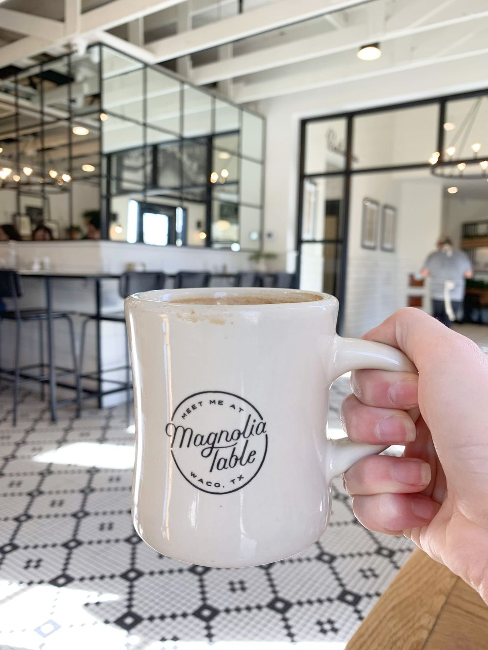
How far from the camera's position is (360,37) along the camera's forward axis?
431 cm

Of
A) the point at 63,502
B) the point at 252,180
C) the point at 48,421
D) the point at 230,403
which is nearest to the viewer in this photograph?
the point at 230,403

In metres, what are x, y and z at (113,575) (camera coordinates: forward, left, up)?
(1.67, 0.47, -0.90)

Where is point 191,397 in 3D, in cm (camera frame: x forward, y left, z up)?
(41, 5, -6)

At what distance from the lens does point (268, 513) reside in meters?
0.42

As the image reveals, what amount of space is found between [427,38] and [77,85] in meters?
3.54

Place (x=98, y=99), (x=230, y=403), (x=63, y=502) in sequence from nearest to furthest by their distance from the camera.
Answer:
(x=230, y=403) < (x=63, y=502) < (x=98, y=99)

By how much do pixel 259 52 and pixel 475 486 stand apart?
5536 mm

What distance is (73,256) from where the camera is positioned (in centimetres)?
433

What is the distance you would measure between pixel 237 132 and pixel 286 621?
5.85 m

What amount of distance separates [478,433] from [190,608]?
1399 mm

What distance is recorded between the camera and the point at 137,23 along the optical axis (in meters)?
4.73

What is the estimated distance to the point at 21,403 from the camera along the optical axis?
3.86m

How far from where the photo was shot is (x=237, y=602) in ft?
5.05

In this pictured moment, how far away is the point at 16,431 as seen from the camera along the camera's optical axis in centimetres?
317

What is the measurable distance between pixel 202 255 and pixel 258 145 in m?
2.05

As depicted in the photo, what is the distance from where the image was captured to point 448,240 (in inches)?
240

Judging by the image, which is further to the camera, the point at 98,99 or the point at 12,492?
the point at 98,99

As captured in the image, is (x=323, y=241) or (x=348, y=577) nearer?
(x=348, y=577)

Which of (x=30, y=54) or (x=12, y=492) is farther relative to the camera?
(x=30, y=54)

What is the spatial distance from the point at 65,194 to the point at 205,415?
15.6 ft

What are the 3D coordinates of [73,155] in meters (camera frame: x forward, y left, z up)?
(4.41, 1.61, 1.60)

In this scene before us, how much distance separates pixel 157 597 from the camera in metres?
1.55
